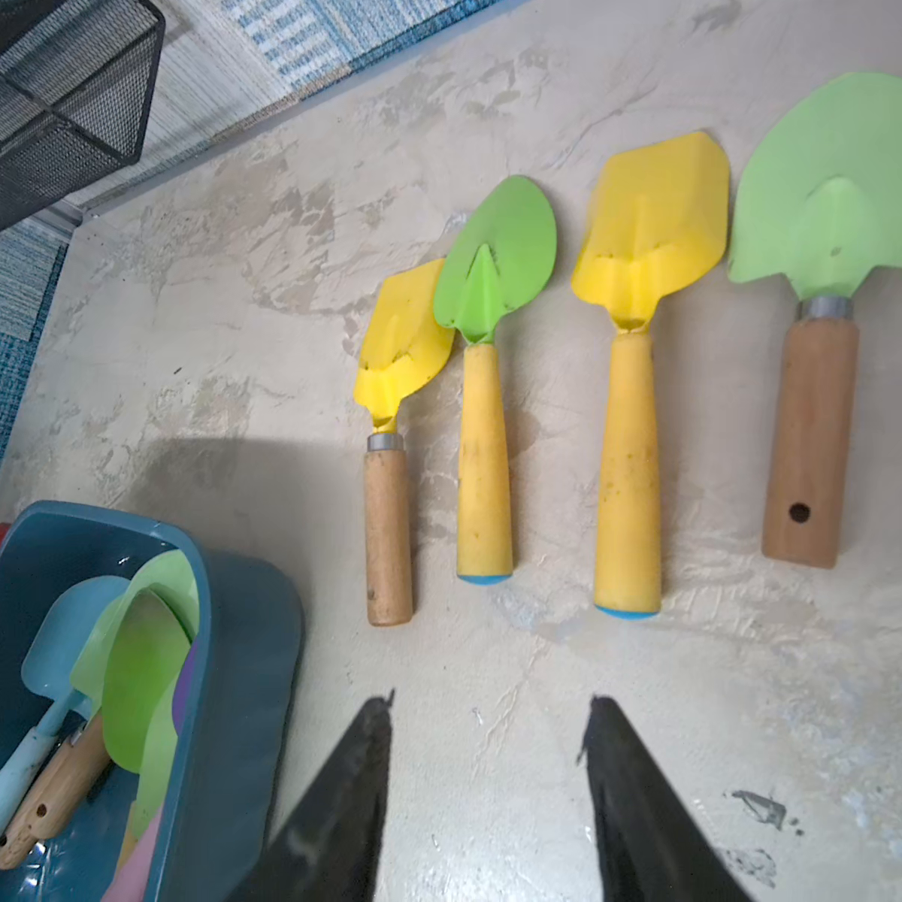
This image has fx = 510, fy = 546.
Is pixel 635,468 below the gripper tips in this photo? no
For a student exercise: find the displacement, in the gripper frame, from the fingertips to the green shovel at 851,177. right: 13.5 centimetres, up: 8.8 centimetres and forward: 15.3 centimetres
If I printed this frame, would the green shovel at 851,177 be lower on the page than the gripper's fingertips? no
